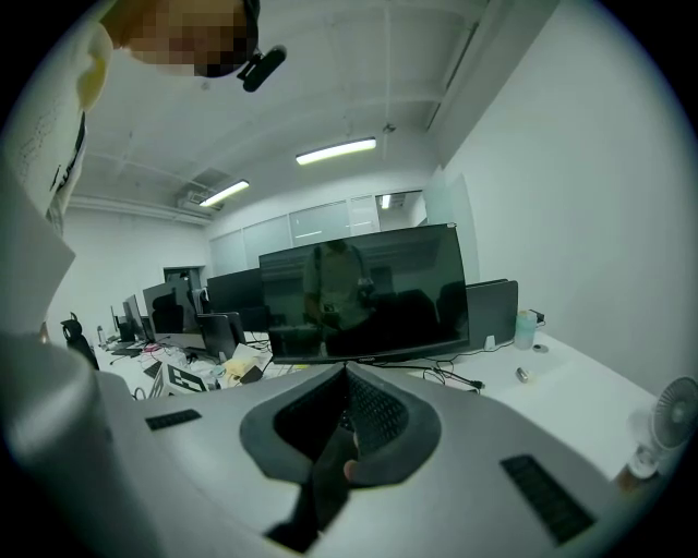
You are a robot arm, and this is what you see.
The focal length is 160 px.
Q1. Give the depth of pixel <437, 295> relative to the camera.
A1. 41.7 cm

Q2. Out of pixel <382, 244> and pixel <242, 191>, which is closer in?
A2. Pixel <382, 244>

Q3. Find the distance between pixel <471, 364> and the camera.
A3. 44.5 cm

